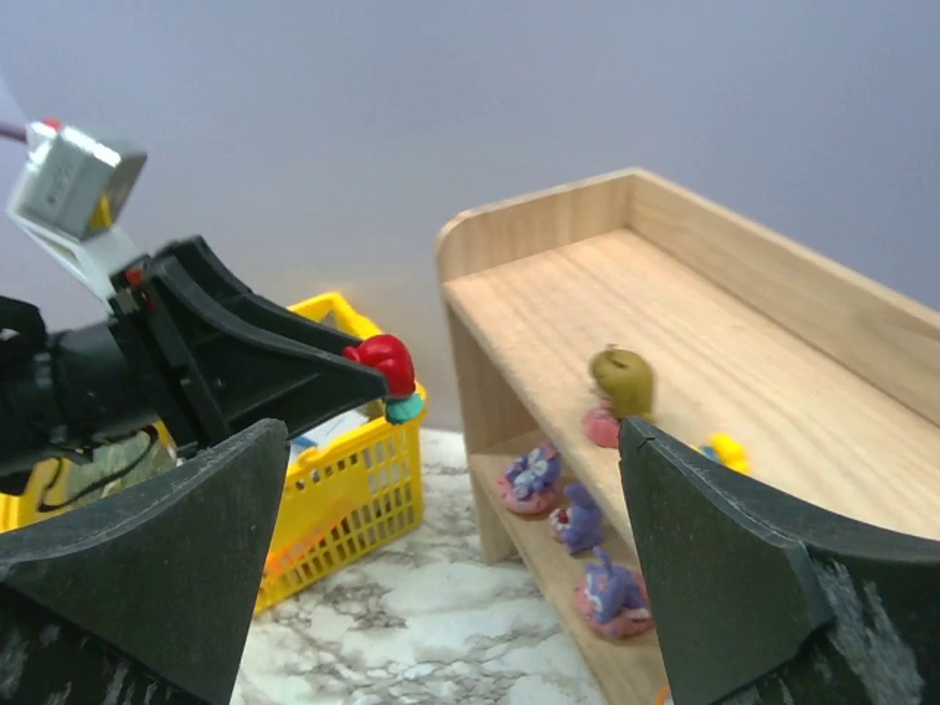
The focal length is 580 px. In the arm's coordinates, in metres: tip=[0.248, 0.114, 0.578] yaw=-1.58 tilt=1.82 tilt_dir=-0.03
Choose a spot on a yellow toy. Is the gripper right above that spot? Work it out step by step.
Yellow toy: at (723, 448)
Going straight down, the gripper lands at: (494, 692)
Gap right in the image ~ 0.106 m
Gap up in the image ~ 0.069 m
Image right, in the arm's axes = (cos(yaw), sin(yaw)) = (cos(-1.58), sin(-1.58)) = (-0.009, -1.000)
Image up, in the arm's axes = (-sin(yaw), cos(yaw)) = (1.000, -0.009)
Move = gap right * image right + gap up * image up = 0.106 * (-0.009, -1.000) + 0.069 * (1.000, -0.009) = (0.068, -0.107) m
Target = tip + move = (0.248, 0.114) + (0.068, -0.107) = (0.316, 0.007) m
Length of the move = sqrt(0.068**2 + (-0.107)**2) = 0.127 m
Lined up (within 0.02 m)? 0.127 >= 0.02, so no
